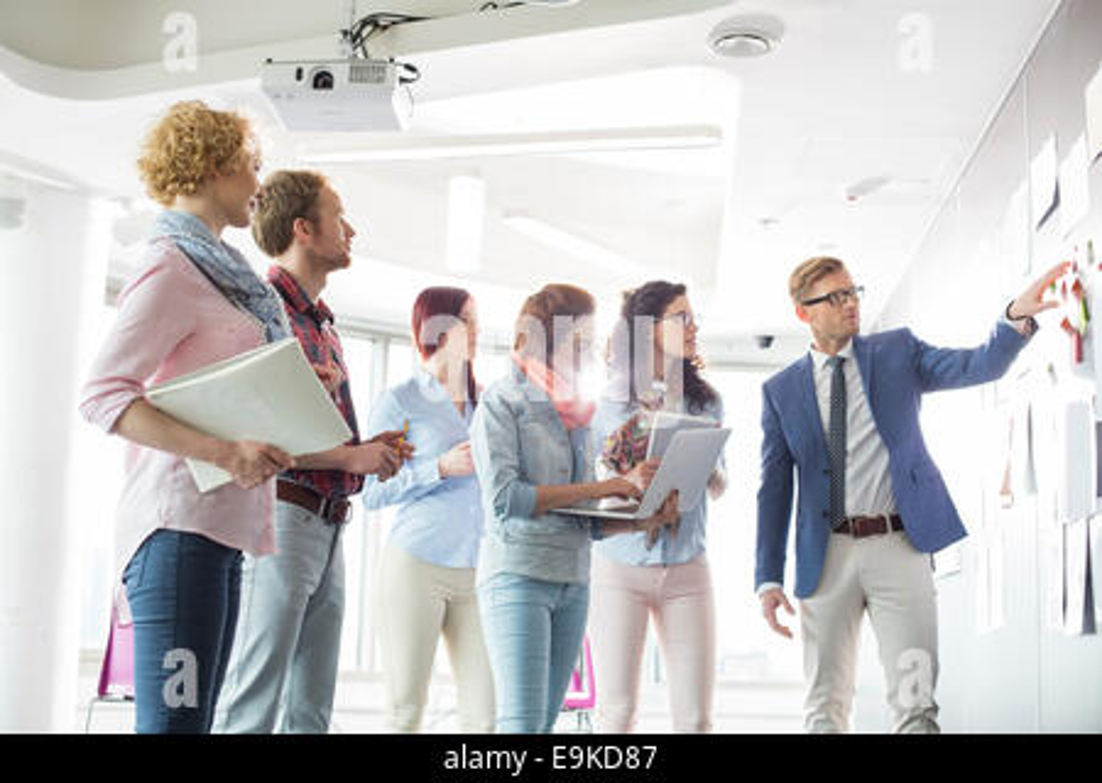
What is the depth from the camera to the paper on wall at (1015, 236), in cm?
343.4
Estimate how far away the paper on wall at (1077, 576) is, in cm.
269.1
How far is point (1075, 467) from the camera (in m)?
2.678
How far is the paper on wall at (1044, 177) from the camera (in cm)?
313.5
